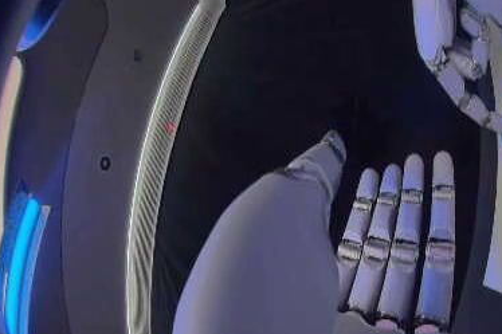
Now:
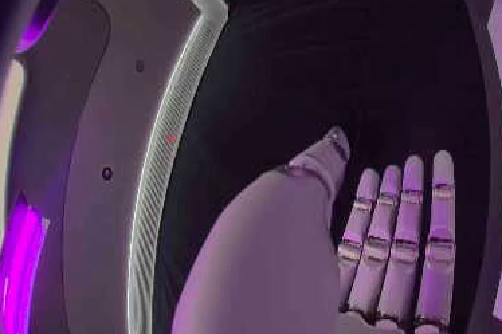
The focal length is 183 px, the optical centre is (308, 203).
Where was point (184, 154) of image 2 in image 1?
[182, 142]
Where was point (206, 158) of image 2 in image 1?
[204, 145]
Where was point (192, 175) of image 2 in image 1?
[190, 162]
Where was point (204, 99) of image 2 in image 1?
[202, 87]
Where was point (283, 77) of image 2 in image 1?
[282, 64]
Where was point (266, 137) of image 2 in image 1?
[264, 123]
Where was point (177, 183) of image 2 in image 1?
[176, 170]
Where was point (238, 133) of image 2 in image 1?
[236, 120]
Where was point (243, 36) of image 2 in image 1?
[241, 25]
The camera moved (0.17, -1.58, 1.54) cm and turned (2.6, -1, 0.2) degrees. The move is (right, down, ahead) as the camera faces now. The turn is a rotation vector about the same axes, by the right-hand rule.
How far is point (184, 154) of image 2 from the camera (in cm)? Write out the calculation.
Match in image 1: (182, 142)
Lens distortion: too large to triangulate
Depth ≈ 101.6 cm
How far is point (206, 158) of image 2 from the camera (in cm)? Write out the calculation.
Match in image 1: (204, 145)
Lens distortion: too large to triangulate
Depth ≈ 88.2 cm
